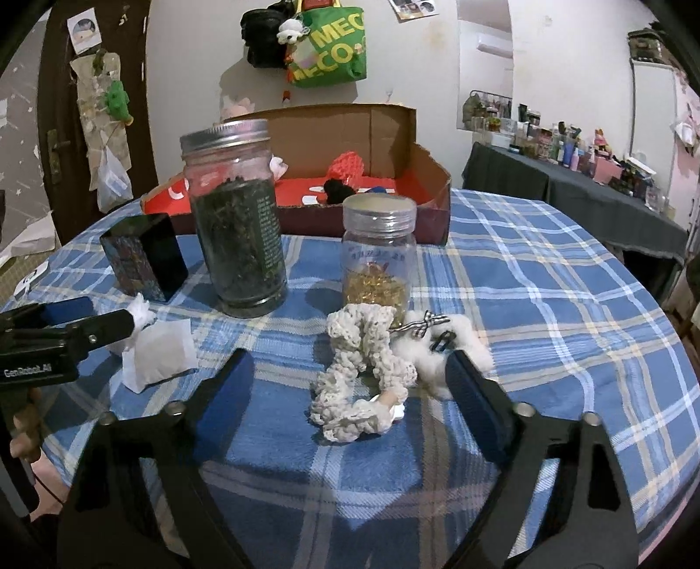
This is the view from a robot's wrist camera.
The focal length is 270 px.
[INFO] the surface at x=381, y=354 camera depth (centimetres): 13.0
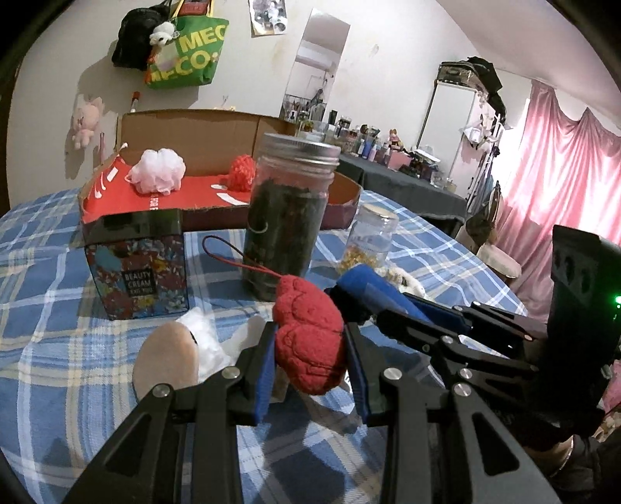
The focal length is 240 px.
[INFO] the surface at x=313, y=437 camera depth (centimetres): 10.8
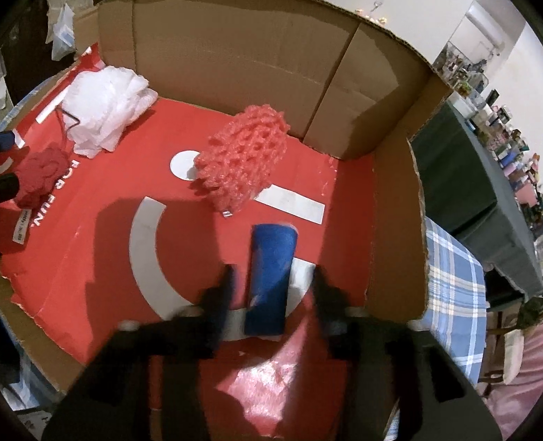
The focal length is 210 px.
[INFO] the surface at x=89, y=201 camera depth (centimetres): 12.8
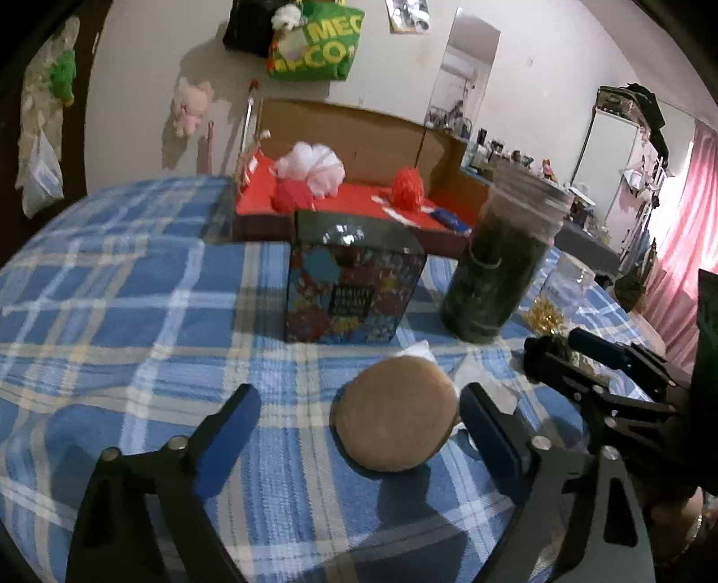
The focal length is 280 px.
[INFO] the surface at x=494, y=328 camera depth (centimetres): 18.6
